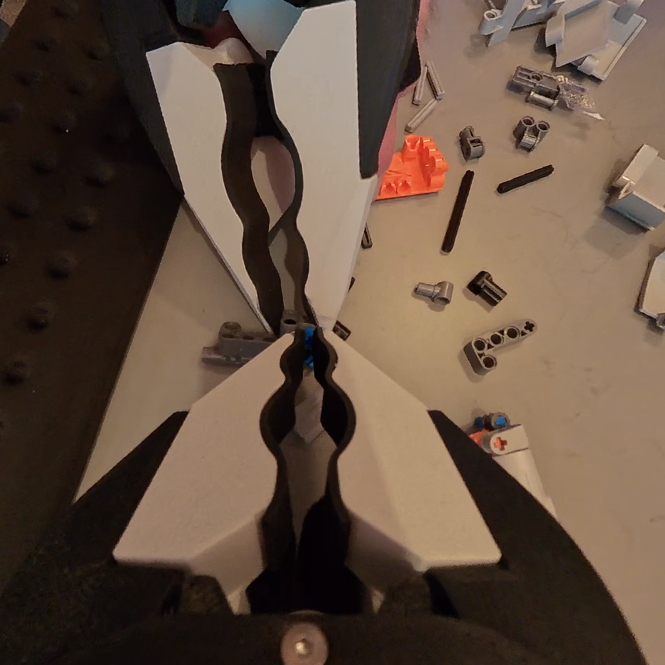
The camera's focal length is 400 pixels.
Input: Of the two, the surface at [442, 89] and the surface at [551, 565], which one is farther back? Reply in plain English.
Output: Depth comparison of the surface at [442, 89] and the surface at [551, 565]: the farther is the surface at [442, 89].
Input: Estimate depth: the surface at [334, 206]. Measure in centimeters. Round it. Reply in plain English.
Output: In this image, the depth of the surface at [334, 206] is roughly 13cm.
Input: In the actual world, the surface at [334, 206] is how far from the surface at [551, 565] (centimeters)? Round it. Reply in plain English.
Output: The vector from the surface at [334, 206] to the surface at [551, 565] has a length of 11cm.
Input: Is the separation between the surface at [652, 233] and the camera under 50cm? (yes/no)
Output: Yes.
